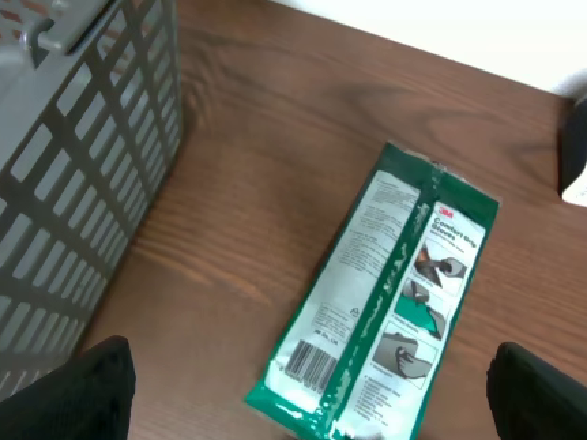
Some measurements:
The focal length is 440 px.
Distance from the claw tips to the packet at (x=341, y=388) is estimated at 29 centimeters.
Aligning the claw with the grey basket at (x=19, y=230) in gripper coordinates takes 14 centimeters to the left and 3 centimeters down.
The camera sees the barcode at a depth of 37 centimeters.
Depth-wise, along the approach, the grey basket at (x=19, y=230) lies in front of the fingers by 11 centimeters.
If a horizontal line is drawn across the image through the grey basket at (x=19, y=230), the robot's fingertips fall below it.
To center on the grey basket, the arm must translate left.
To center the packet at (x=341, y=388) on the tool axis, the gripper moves 2 centimeters to the right and 22 centimeters down.
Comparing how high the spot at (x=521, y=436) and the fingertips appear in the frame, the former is lower.
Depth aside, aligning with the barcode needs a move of 0 centimeters to the left and 21 centimeters down.
